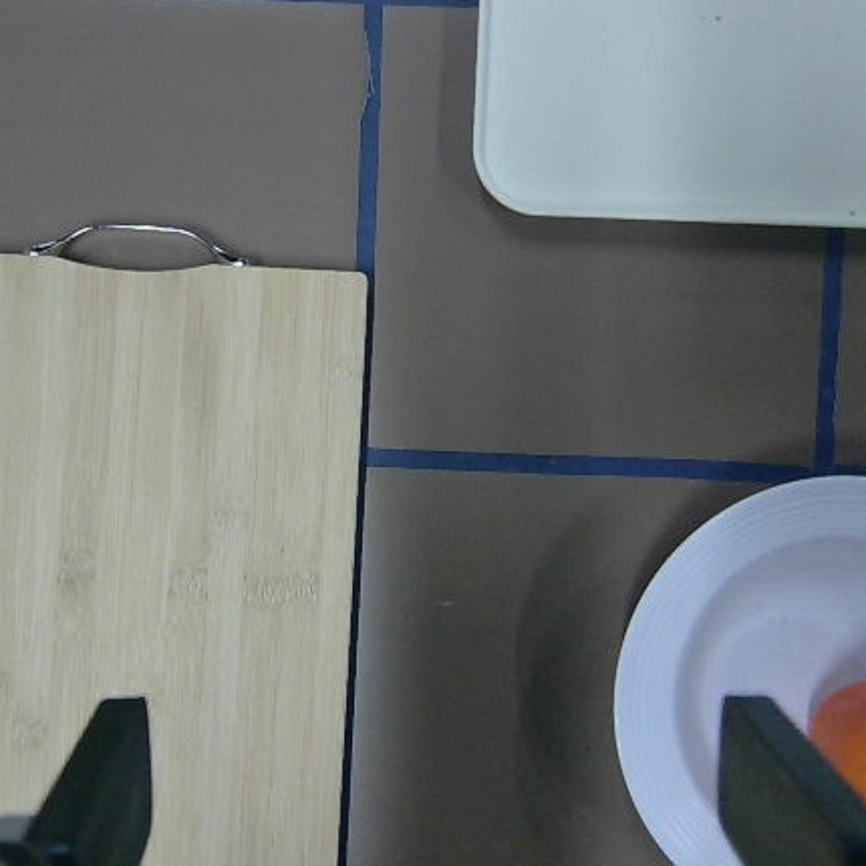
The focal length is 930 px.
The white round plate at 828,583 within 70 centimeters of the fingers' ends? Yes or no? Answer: yes
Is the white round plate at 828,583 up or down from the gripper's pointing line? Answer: down
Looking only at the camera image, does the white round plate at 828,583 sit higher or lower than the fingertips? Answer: higher
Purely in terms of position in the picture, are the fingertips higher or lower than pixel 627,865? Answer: higher
